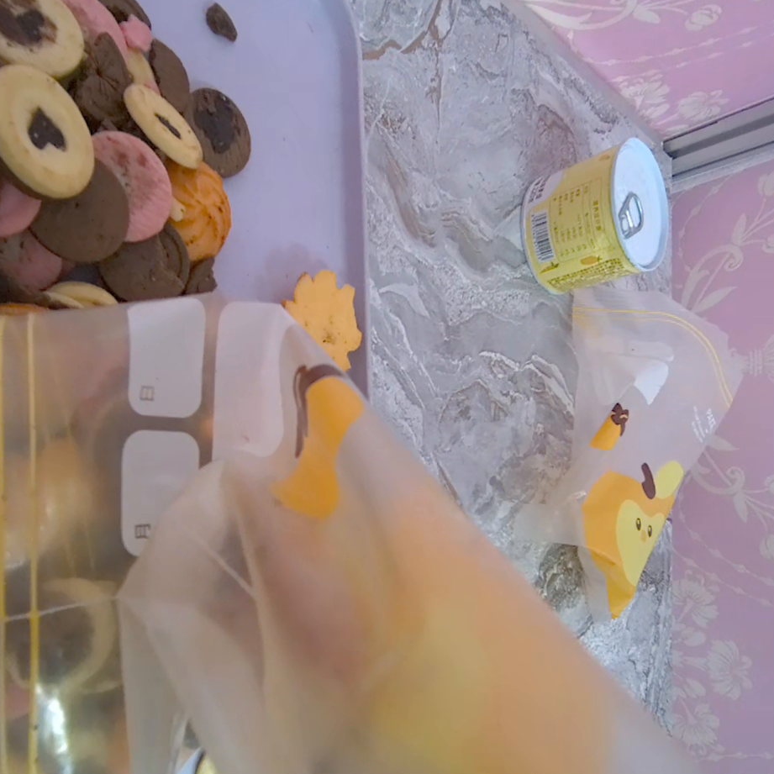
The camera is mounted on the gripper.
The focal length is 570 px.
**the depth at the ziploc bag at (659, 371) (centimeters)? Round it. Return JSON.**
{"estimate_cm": 37}

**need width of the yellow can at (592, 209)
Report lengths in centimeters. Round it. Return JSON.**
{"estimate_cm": 9}

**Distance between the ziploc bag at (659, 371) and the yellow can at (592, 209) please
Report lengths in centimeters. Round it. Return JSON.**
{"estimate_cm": 11}

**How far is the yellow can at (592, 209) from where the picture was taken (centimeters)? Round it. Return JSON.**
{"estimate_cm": 34}

